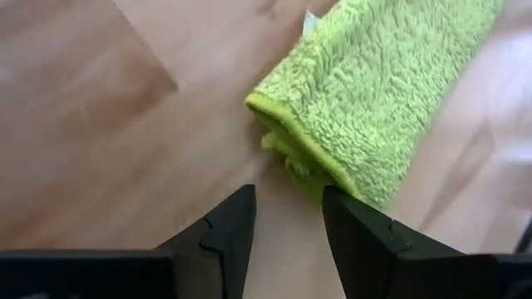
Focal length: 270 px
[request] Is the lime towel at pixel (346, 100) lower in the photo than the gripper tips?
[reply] no
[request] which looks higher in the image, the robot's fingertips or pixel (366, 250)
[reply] the robot's fingertips
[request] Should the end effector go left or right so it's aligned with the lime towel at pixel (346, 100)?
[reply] right
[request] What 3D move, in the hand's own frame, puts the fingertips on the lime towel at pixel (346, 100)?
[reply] right by 2.2 cm, up by 3.8 cm, forward by 1.4 cm
